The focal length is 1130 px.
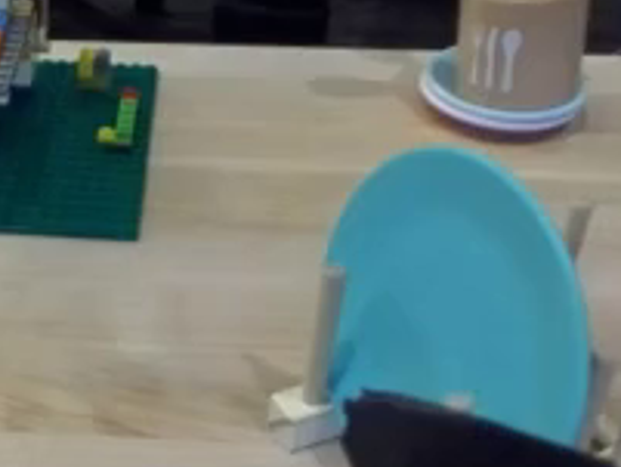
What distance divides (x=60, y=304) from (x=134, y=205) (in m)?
0.076

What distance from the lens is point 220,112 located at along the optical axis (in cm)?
58.5

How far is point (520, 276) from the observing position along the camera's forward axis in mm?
324

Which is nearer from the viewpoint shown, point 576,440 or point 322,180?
point 576,440

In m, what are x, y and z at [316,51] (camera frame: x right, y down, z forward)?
(0.001, -0.100, 0.650)

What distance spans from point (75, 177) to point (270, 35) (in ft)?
3.491

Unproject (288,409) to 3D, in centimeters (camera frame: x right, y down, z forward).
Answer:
(-0.8, 6.0, 39.0)

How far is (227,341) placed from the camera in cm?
43.8

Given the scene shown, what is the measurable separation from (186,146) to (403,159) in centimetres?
21.5

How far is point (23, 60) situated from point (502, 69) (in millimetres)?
229

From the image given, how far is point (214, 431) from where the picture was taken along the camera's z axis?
397 mm

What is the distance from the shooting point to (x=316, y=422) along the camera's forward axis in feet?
1.283

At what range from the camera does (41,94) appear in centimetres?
57.6

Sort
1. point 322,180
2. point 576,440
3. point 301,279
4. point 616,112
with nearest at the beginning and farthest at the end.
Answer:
point 576,440 → point 301,279 → point 322,180 → point 616,112

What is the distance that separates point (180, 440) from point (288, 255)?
12.2 centimetres

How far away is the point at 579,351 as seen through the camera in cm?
30.7

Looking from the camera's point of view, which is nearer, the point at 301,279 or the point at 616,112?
the point at 301,279

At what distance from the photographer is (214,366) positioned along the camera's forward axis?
0.425 metres

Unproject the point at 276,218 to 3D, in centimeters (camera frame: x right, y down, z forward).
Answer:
(-1.6, -0.7, 51.3)

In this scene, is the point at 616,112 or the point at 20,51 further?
the point at 616,112

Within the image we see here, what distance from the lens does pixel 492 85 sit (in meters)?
0.582

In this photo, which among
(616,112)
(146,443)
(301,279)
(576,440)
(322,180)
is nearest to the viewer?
(576,440)

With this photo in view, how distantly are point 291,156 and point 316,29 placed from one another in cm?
102.7
